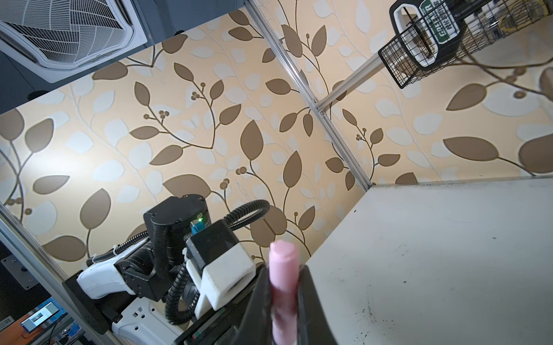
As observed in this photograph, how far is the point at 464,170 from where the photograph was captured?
0.567 metres

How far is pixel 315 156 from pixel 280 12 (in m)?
0.566

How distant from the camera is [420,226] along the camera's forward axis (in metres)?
0.526

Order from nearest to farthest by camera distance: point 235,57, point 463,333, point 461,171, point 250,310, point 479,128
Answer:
point 250,310 < point 463,333 < point 479,128 < point 461,171 < point 235,57

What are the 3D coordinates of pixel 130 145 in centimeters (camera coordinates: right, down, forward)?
(-51.7, -7.1, 65.2)

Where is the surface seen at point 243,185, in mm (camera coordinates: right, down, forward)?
(-157, 67, 761)

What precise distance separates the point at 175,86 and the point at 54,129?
36.7cm

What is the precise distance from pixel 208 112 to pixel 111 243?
0.514 meters

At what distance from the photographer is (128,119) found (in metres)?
0.658

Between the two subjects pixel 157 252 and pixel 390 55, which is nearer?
pixel 157 252

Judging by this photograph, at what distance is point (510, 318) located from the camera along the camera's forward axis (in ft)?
0.934

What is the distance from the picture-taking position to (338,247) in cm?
67.6

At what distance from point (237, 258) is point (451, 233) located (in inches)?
21.01

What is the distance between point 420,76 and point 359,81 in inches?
11.64

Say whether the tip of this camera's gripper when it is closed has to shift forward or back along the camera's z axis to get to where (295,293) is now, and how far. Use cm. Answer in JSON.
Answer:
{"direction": "back", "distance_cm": 1.9}

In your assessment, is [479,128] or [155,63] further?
[155,63]

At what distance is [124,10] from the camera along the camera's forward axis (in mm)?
1708

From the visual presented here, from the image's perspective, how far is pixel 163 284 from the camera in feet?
0.794

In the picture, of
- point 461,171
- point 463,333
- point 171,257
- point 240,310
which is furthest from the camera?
point 461,171

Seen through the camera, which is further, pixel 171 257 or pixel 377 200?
pixel 377 200

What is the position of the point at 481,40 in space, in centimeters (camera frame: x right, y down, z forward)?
(29.1, -17.7, 28.5)

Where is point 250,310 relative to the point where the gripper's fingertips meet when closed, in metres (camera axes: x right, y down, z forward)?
(-0.011, -0.003, -0.026)

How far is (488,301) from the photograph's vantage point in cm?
31.5

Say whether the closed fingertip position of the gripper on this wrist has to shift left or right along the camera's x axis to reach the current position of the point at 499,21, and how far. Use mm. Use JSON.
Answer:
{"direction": "right", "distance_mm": 293}

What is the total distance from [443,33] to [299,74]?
61.3cm

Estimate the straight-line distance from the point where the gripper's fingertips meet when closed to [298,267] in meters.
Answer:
0.024

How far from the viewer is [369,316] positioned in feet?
1.376
